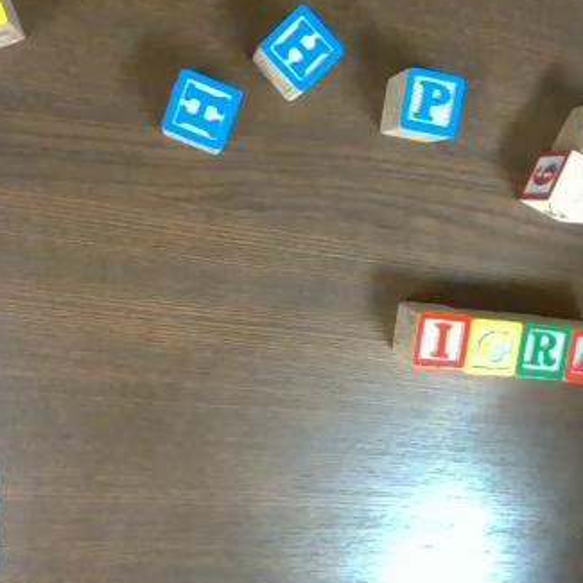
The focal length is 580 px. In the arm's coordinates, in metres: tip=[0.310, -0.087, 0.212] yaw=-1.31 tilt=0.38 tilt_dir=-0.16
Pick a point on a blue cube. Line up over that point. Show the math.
Blue cube: at (203, 101)
Spot straight below the gripper: (212, 292)
Offset right in the image ≈ -0.006 m
Offset up in the image ≈ 0.095 m
Image right, in the arm's axes = (cos(yaw), sin(yaw)) = (cos(-1.31), sin(-1.31)) = (0.258, -0.966)
Image up, in the arm's axes = (-sin(yaw), cos(yaw)) = (0.966, 0.258)
Move = offset right × image right + offset up × image up = -0.006 × (0.258, -0.966) + 0.095 × (0.966, 0.258) = (0.090, 0.030) m
Goal = tip + move = (0.310, -0.087) + (0.090, 0.030) = (0.400, -0.057) m
Distance to move = √(0.090² + 0.030²) = 0.095 m
Lined up already (within 0.02 m)? 0.095 ≥ 0.02, so no
